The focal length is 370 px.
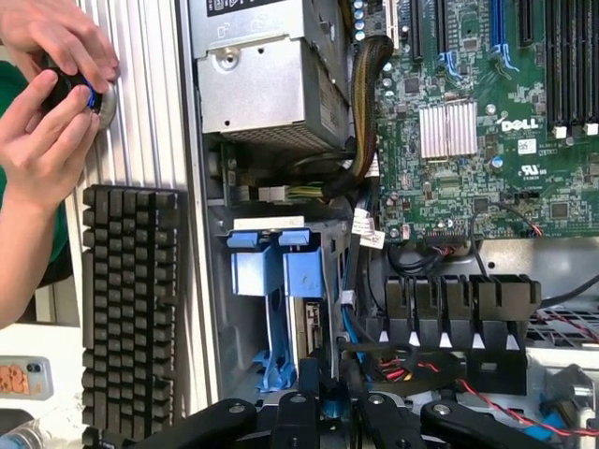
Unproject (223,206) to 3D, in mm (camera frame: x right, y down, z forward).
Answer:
(-48, -14, 234)

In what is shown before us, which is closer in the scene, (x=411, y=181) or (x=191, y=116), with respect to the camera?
(x=191, y=116)

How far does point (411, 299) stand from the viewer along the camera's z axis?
0.852ft

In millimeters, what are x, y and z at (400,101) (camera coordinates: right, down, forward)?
(87, -109, 315)

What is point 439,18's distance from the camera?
294 millimetres

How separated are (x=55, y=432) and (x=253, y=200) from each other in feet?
1.967

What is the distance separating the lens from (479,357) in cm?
24.0

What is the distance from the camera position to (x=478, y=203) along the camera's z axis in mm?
304

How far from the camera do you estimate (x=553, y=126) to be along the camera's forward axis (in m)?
0.281

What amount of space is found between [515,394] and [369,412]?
0.198 metres

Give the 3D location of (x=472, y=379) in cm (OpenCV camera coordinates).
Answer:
(11.4, 9.9, 24.1)

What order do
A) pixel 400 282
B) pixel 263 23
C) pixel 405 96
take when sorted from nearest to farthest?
pixel 263 23
pixel 400 282
pixel 405 96

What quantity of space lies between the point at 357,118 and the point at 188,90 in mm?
112

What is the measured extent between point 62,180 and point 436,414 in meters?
0.452

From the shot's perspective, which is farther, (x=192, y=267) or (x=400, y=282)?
(x=192, y=267)

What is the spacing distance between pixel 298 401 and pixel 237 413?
16 millimetres

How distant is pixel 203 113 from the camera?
0.689 ft

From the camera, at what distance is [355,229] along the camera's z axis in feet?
0.900

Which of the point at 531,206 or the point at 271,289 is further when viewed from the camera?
the point at 531,206

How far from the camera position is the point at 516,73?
0.948 feet

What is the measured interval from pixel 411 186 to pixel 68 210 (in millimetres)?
407

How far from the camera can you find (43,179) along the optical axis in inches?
15.53

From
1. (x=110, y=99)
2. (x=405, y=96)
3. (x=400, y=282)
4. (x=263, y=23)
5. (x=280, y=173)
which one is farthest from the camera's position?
(x=110, y=99)
